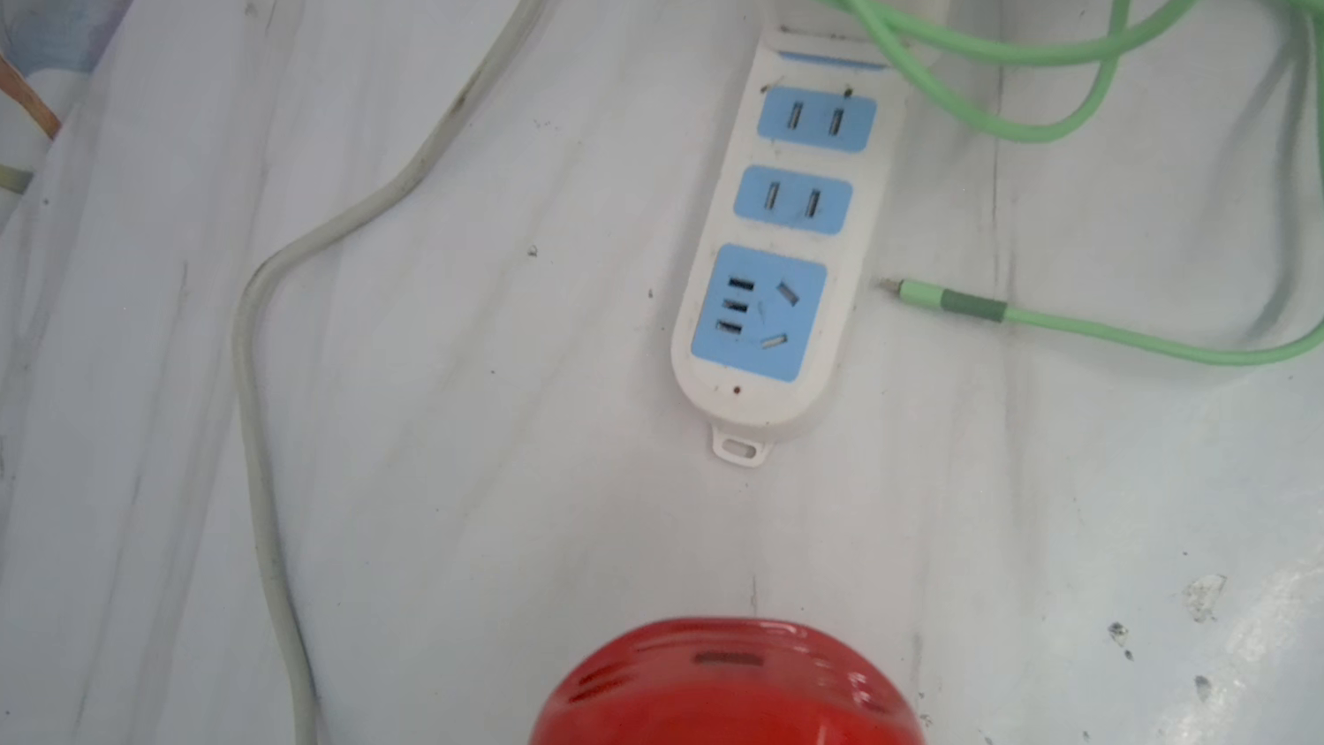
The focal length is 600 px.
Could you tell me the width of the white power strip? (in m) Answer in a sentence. To fit around the white power strip, the fingers should spread 0.049 m.
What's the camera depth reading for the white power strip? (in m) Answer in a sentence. From the lens, the white power strip is about 0.174 m away.
